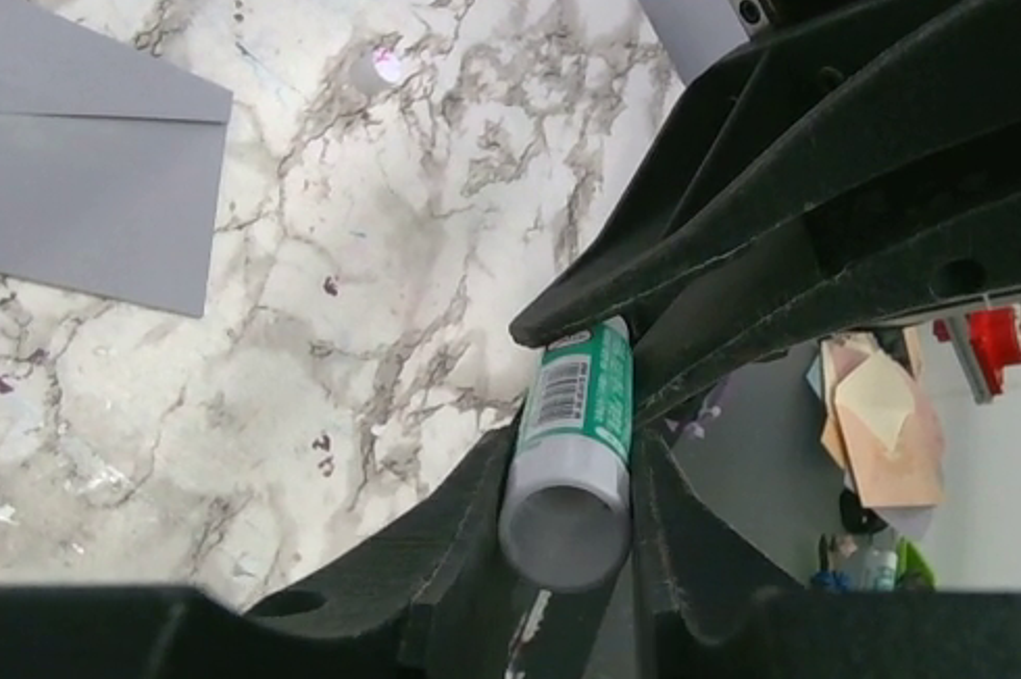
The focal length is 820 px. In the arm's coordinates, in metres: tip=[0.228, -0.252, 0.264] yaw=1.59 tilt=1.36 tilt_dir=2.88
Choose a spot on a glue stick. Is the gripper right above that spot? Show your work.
Glue stick: pixel (565, 523)
Spot straight below the gripper: (45, 546)
Offset right in the picture ≈ -0.022 m (measured in the arm's xy plane; from this camera angle, the point appears right of the landing spot)
Offset up in the picture ≈ -0.018 m (measured in the arm's xy plane; from this camera angle, the point appears above the landing spot)
Picture right, in the arm's axes = (cos(yaw), sin(yaw)) = (cos(1.59), sin(1.59)) = (-0.019, 1.000)
Picture up, in the arm's axes = (-sin(yaw), cos(yaw)) = (-1.000, -0.019)
Move = offset right × picture right + offset up × picture up = -0.022 × (-0.019, 1.000) + (-0.018) × (-1.000, -0.019) = (0.018, -0.022) m
Goal = tip + move = (0.228, -0.252) + (0.018, -0.022) = (0.246, -0.274) m
Length of the move = √(0.018² + (-0.022)²) = 0.028 m
Lined up (within 0.02 m)? 0.028 ≥ 0.02, so no
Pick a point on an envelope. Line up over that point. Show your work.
Envelope: pixel (78, 142)
Spot straight below the gripper: (45, 546)
Offset right in the picture ≈ -0.024 m (measured in the arm's xy plane; from this camera angle, the point appears right of the landing spot)
Offset up in the picture ≈ 0.156 m
Picture right, in the arm's axes = (cos(yaw), sin(yaw)) = (cos(1.59), sin(1.59)) = (-0.019, 1.000)
Picture up, in the arm's axes = (-sin(yaw), cos(yaw)) = (-1.000, -0.019)
Move = offset right × picture right + offset up × picture up = -0.024 × (-0.019, 1.000) + 0.156 × (-1.000, -0.019) = (-0.156, -0.027) m
Goal = tip + move = (0.228, -0.252) + (-0.156, -0.027) = (0.072, -0.279) m
Length of the move = √((-0.156)² + (-0.027)²) = 0.158 m
Lined up before moving (within 0.02 m)? 0.158 ≥ 0.02, so no
